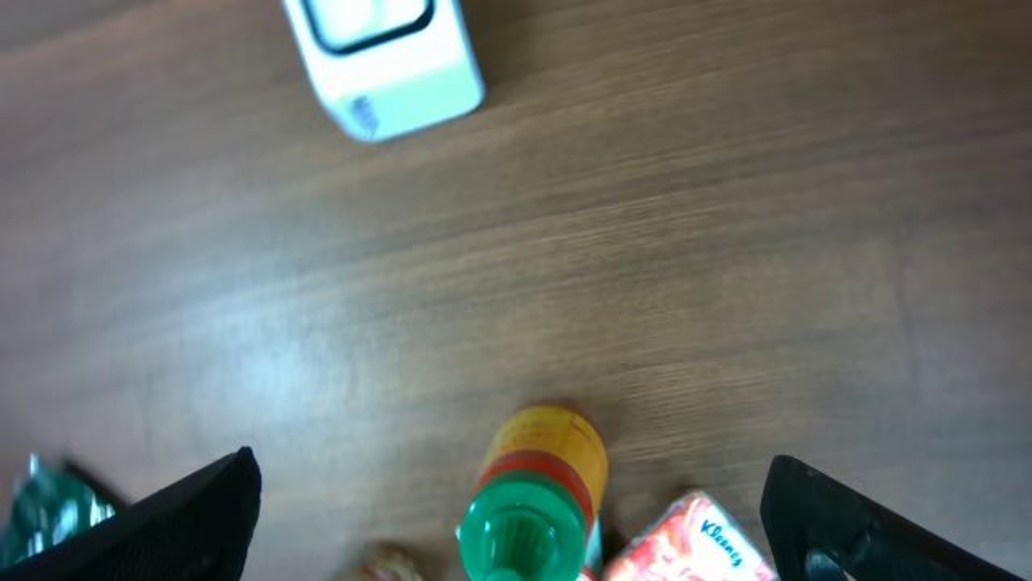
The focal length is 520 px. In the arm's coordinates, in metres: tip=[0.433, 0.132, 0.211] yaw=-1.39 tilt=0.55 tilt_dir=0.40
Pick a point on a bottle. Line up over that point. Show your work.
Bottle: at (536, 505)
Going straight down, the gripper lands at: (561, 387)
Gap right in the picture: about -0.002 m
Gap up in the picture: about -0.026 m
Picture right, in the arm's axes = (cos(yaw), sin(yaw)) = (cos(-1.39), sin(-1.39)) = (0.180, -0.984)
Picture up, in the arm's axes = (-sin(yaw), cos(yaw)) = (0.984, 0.180)
Move = gap right * picture right + gap up * picture up = -0.002 * (0.180, -0.984) + (-0.026) * (0.984, 0.180) = (-0.026, -0.003) m
New position = tip + move = (0.433, 0.132) + (-0.026, -0.003) = (0.407, 0.129) m
Length of the move = sqrt((-0.026)^2 + (-0.003)^2) = 0.026 m
Lined up to begin with (within 0.02 m)? 0.026 >= 0.02, so no
